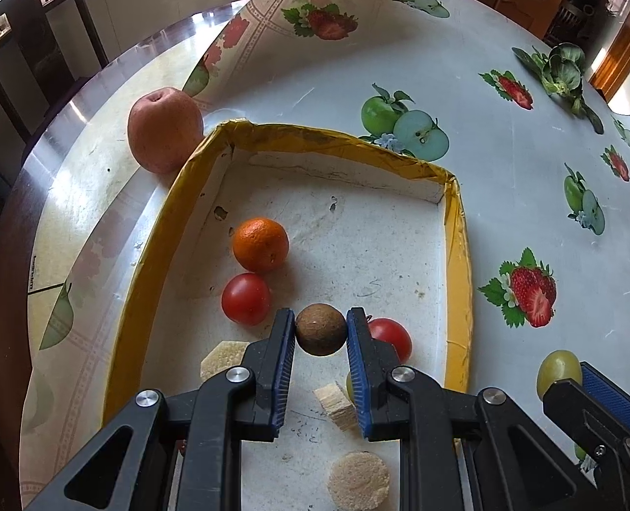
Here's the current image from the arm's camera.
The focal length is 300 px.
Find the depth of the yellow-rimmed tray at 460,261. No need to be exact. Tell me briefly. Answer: That's 0.18 metres.
